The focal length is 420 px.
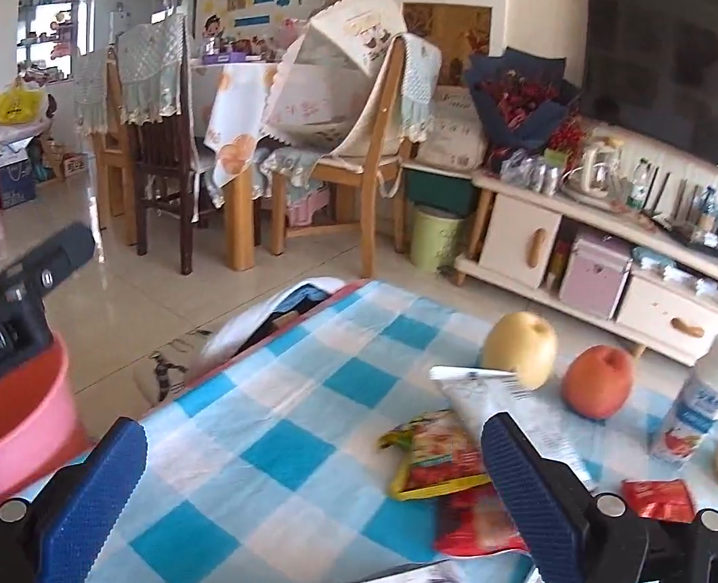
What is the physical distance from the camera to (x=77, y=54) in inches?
113.63

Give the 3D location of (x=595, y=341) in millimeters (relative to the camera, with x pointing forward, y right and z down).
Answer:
(1348, 870, 174)

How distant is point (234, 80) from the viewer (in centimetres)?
120.4

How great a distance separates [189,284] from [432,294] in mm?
896

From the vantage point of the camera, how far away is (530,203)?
1.331 meters

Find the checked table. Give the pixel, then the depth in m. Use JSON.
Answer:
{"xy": [286, 465], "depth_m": 0.295}

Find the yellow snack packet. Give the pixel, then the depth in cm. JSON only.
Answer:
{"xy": [429, 452], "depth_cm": 28.4}

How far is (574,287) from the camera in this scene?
1.307 m

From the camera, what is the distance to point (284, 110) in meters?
1.390

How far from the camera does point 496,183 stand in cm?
137.4

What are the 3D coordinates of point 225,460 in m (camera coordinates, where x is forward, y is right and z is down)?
(0.288, -0.100, 0.129)

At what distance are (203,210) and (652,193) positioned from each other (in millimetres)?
1746

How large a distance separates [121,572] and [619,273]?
1454 mm

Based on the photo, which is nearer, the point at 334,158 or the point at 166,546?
the point at 166,546

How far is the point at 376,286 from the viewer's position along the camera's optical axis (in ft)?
1.870

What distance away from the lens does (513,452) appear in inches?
3.61

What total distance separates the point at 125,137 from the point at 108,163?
364mm

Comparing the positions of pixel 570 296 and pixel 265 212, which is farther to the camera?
pixel 265 212
